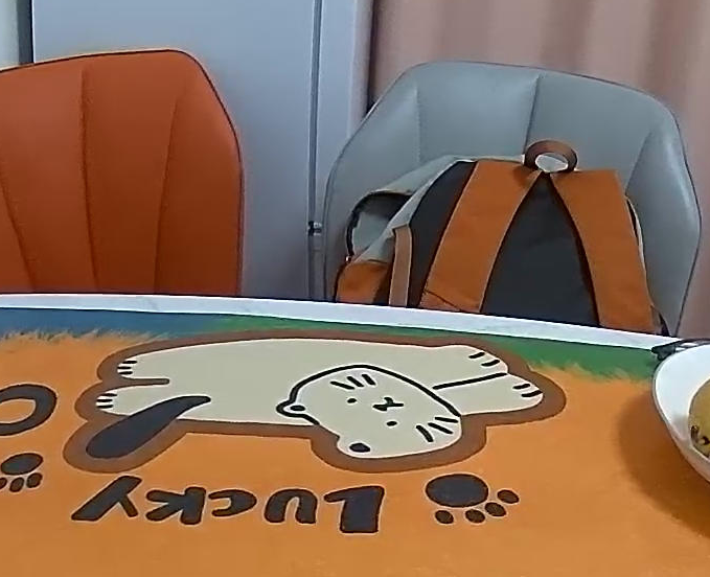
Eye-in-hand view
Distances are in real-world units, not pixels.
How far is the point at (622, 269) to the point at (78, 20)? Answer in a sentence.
It's about 90.9 centimetres.
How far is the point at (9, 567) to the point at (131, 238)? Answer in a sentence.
It's about 80.8 centimetres.
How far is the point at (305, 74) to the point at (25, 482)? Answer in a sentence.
It's about 86.5 centimetres.
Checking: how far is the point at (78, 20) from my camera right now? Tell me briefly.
Roughly 115.3 centimetres from the viewpoint.
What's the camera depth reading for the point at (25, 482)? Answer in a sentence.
It's 44.7 centimetres away.
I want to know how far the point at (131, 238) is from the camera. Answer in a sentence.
The camera is 114.3 centimetres from the point at (131, 238).
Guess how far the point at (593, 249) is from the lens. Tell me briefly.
Looks like 86.1 centimetres.
